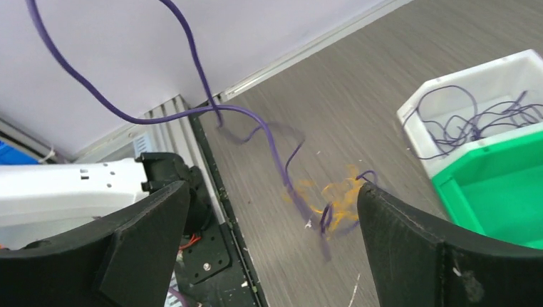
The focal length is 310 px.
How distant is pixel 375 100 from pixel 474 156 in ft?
0.69

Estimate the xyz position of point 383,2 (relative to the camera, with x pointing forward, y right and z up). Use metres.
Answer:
(0.681, 0.253, 0.340)

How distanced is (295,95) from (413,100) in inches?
8.84

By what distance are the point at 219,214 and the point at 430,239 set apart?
454 mm

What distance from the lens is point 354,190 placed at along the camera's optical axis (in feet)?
1.50

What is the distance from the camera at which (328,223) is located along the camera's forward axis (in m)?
0.45

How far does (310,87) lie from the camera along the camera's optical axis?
592 millimetres

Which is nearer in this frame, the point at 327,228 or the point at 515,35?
the point at 327,228

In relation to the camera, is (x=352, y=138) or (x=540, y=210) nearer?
(x=540, y=210)

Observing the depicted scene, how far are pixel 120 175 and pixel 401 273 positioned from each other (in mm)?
354

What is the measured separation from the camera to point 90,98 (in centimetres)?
62.1

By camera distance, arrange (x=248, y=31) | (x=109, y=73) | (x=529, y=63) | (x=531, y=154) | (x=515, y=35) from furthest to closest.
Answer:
(x=248, y=31), (x=109, y=73), (x=515, y=35), (x=529, y=63), (x=531, y=154)

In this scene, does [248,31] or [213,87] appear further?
[213,87]

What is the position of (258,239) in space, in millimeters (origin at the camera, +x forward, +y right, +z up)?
(466, -19, -130)

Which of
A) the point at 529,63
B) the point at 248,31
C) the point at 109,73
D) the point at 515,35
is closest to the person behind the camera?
the point at 529,63

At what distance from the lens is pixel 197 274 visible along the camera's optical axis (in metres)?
0.46

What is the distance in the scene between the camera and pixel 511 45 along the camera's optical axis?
504 mm

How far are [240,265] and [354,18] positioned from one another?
1.854 feet

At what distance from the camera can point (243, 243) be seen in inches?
18.78

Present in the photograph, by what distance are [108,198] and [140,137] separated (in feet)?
1.09

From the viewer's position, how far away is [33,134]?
2.066 feet

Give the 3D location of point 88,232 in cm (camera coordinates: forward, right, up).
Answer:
(8.5, -5.0, -2.2)

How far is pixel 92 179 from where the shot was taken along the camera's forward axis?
0.35 metres
